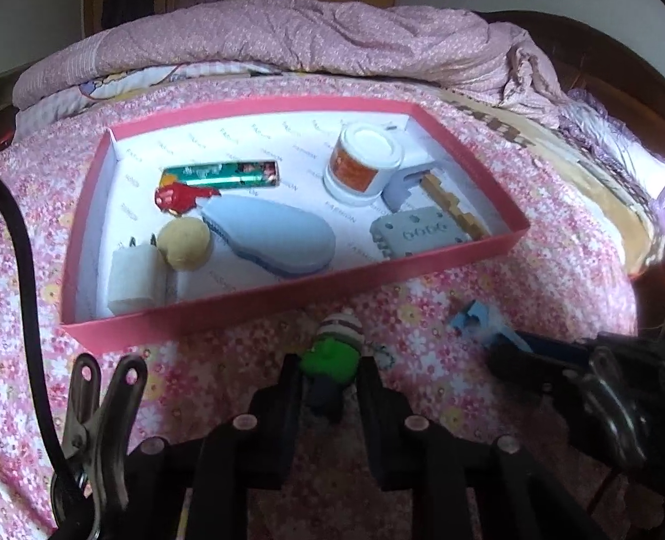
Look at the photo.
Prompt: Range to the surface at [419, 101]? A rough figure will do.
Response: 50 centimeters

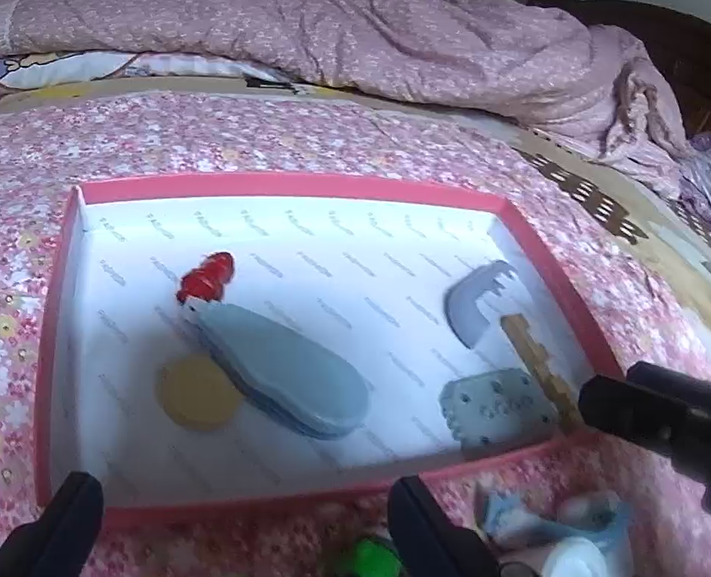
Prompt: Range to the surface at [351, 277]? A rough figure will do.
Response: 26 centimeters

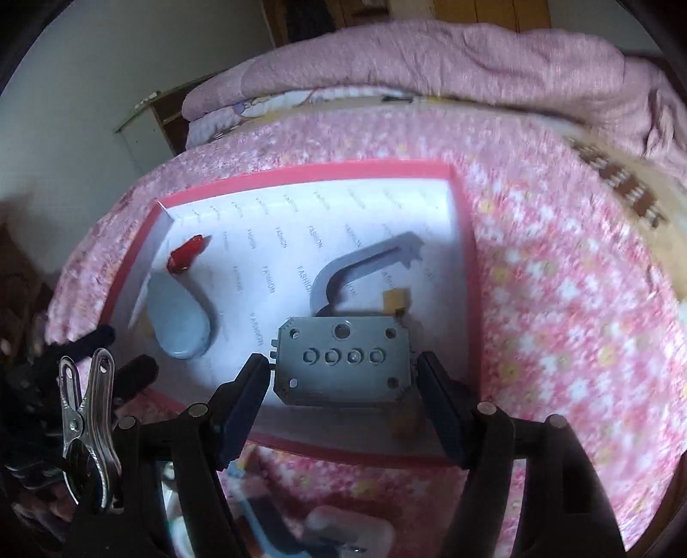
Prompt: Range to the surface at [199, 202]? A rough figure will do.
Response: 22 centimeters

